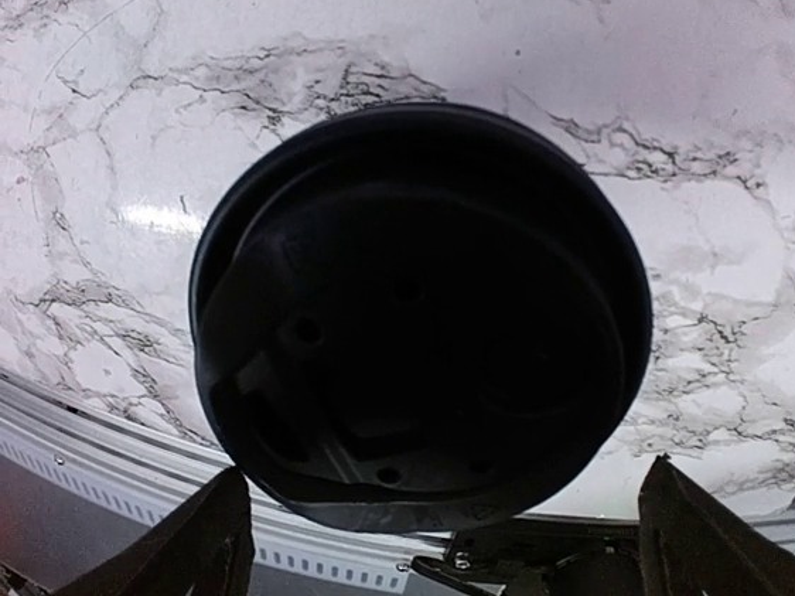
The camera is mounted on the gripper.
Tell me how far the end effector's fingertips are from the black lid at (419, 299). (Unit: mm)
52mm
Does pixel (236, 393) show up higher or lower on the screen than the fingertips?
higher
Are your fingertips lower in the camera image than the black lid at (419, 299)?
yes
